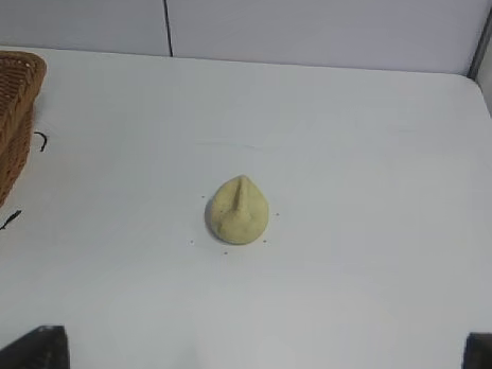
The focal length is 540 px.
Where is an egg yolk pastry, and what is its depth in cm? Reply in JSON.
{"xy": [238, 210], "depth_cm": 45.6}
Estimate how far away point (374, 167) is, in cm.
55.2
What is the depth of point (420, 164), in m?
0.557
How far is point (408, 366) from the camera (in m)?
0.395
